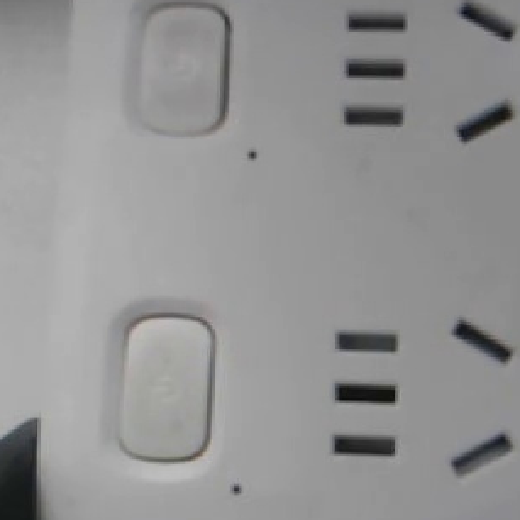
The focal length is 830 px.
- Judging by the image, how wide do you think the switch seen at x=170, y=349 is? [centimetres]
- 1.0 centimetres.
